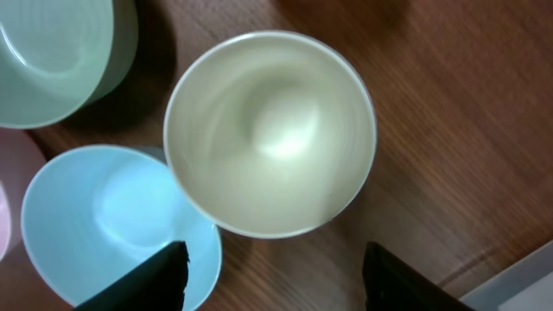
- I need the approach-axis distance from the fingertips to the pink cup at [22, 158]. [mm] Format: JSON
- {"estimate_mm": 110}
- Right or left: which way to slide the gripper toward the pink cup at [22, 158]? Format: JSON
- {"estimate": "left"}
